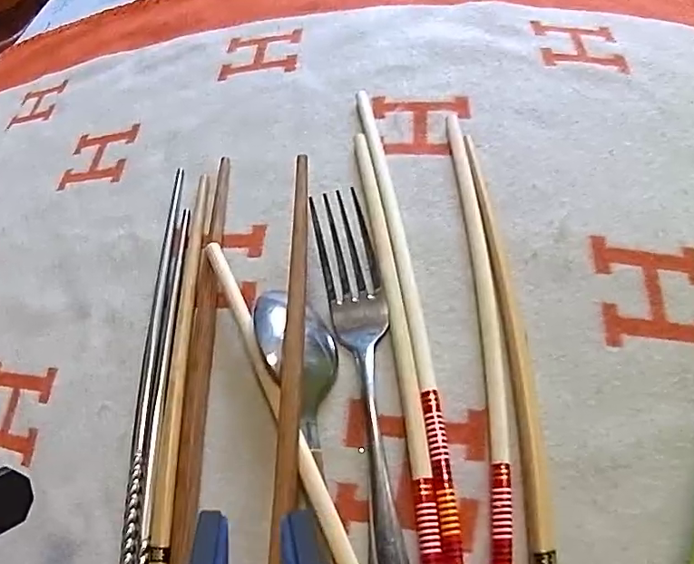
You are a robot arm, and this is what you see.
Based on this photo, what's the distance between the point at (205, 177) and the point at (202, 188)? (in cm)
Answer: 0.7 cm
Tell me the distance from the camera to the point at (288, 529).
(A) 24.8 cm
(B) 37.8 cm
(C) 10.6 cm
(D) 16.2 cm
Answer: C
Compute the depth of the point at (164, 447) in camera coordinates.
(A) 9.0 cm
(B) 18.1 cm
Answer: B
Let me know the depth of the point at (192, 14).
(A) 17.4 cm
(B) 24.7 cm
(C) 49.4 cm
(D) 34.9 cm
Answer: D
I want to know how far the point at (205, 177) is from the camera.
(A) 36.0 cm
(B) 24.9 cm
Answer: B
